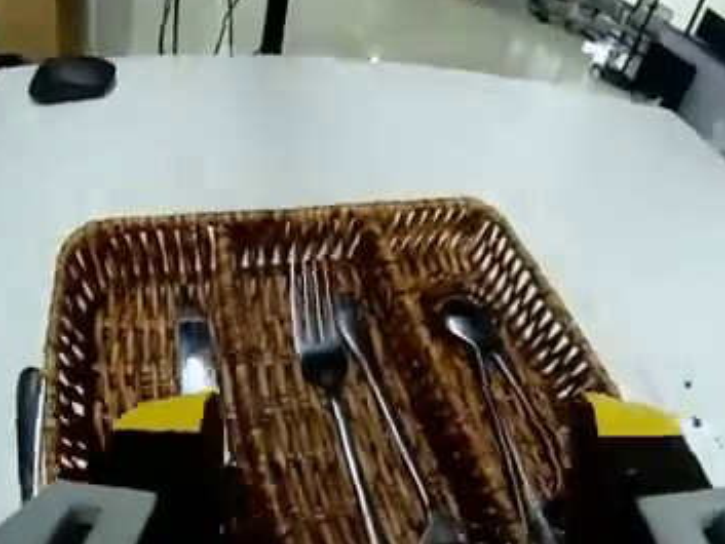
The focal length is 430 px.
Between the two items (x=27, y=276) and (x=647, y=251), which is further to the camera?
(x=647, y=251)

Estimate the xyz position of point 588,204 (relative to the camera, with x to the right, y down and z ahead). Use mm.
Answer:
(225, -62, 388)

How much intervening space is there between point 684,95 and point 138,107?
4.354m

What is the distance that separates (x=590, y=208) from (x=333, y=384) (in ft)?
1.031

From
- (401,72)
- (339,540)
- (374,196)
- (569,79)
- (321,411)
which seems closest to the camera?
(339,540)

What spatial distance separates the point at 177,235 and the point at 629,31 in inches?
213.72

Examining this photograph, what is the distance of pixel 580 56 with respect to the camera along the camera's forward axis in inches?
150.43

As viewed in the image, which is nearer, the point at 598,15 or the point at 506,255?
the point at 506,255

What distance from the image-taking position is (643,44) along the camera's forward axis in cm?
346.4

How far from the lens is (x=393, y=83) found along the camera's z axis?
18.44 inches

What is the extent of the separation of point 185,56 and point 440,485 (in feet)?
1.586

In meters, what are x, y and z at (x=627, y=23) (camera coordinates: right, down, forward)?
(3.096, -2.804, 3.740)

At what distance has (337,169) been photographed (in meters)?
0.344

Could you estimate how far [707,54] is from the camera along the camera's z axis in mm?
2633

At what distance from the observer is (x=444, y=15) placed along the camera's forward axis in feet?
11.833

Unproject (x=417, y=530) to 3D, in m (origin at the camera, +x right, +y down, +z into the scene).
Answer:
(0.023, 0.122, 0.176)

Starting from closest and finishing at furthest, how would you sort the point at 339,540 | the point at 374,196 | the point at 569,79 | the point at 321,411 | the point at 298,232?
the point at 339,540, the point at 321,411, the point at 298,232, the point at 374,196, the point at 569,79

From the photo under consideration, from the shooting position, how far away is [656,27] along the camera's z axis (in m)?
3.270

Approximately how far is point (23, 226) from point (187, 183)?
0.134m

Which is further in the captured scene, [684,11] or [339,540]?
[684,11]

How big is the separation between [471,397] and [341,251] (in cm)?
11.5

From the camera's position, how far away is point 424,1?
3847mm

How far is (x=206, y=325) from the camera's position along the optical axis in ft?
0.745
